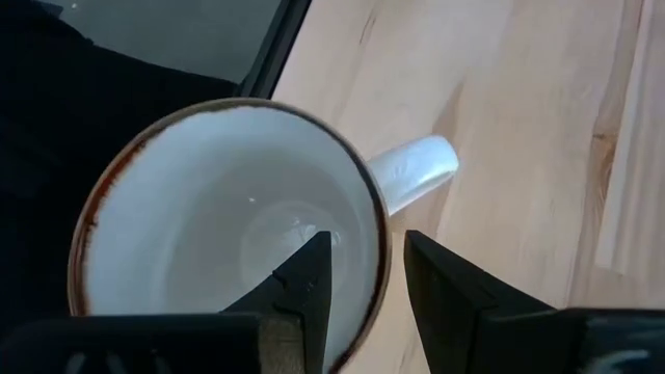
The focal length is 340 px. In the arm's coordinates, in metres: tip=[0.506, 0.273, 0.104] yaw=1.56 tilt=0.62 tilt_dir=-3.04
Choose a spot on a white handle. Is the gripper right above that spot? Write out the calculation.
White handle: pixel (417, 170)
Spot straight below the gripper: (370, 245)
Error right in the image: about 0.018 m
Error up in the image: about 0.028 m
Image right, in the arm's axes = (cos(yaw), sin(yaw)) = (cos(1.56), sin(1.56)) = (0.011, 1.000)
Image up, in the arm's axes = (-sin(yaw), cos(yaw)) = (-1.000, 0.011)
Move = error right * image right + error up * image up = 0.018 * (0.011, 1.000) + 0.028 * (-1.000, 0.011) = (-0.028, 0.018) m
New position = tip + move = (0.506, 0.273) + (-0.028, 0.018) = (0.478, 0.291) m
Length of the move = sqrt((-0.028)^2 + 0.018^2) = 0.033 m
Lined up (within 0.02 m)? 0.033 >= 0.02, so no
